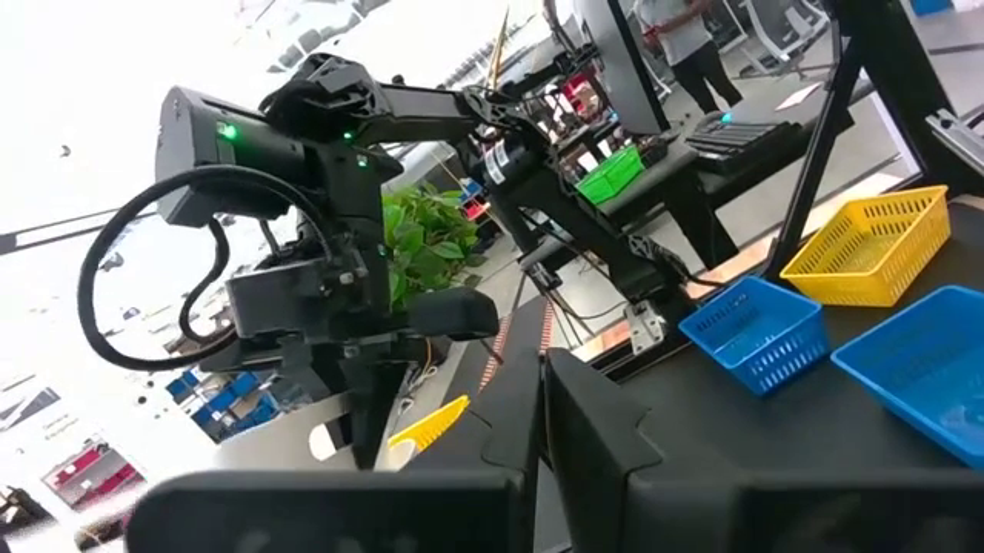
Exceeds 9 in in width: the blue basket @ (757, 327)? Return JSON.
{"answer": false}
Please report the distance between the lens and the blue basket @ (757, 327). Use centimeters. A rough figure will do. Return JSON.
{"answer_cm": 62}
